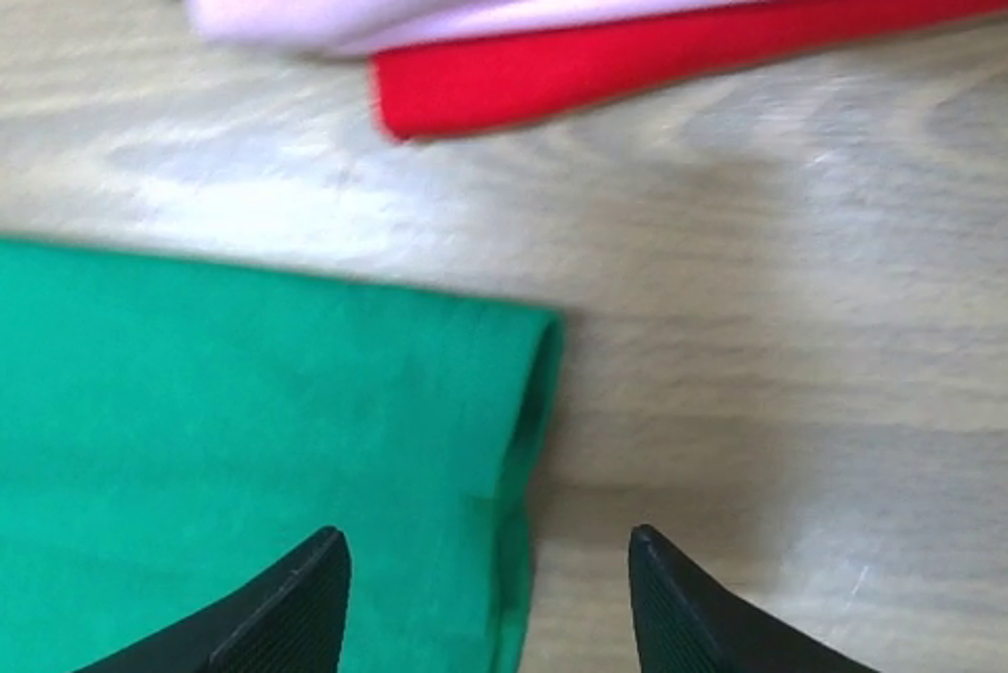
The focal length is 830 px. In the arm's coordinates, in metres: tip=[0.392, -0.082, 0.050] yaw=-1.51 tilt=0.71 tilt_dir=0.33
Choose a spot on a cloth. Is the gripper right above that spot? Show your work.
Cloth: pixel (453, 87)
Where the gripper would land: (525, 495)
Offset right in the image ≈ -0.011 m
Offset up in the image ≈ 0.084 m
Image right, in the arm's axes = (cos(yaw), sin(yaw)) = (cos(-1.51), sin(-1.51)) = (0.061, -0.998)
Image up, in the arm's axes = (-sin(yaw), cos(yaw)) = (0.998, 0.061)
Move = offset right · image right + offset up · image up = -0.011 · (0.061, -0.998) + 0.084 · (0.998, 0.061) = (0.083, 0.016) m
Target = tip + move = (0.392, -0.082) + (0.083, 0.016) = (0.475, -0.066) m
Distance to move = √(0.083² + 0.016²) = 0.085 m
Lined up (within 0.02 m)? 0.085 ≥ 0.02, so no
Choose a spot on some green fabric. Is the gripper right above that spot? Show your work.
Green fabric: pixel (89, 437)
Where the gripper would land: (525, 495)
Offset right in the image ≈ -0.111 m
Offset up in the image ≈ 0.011 m
Image right, in the arm's axes = (cos(yaw), sin(yaw)) = (cos(-1.51), sin(-1.51)) = (0.061, -0.998)
Image up, in the arm's axes = (-sin(yaw), cos(yaw)) = (0.998, 0.061)
Move = offset right · image right + offset up · image up = -0.111 · (0.061, -0.998) + 0.011 · (0.998, 0.061) = (0.004, 0.111) m
Target = tip + move = (0.392, -0.082) + (0.004, 0.111) = (0.396, 0.029) m
Distance to move = √(0.004² + 0.111²) = 0.111 m
Lined up (within 0.02 m)? 0.111 ≥ 0.02, so no
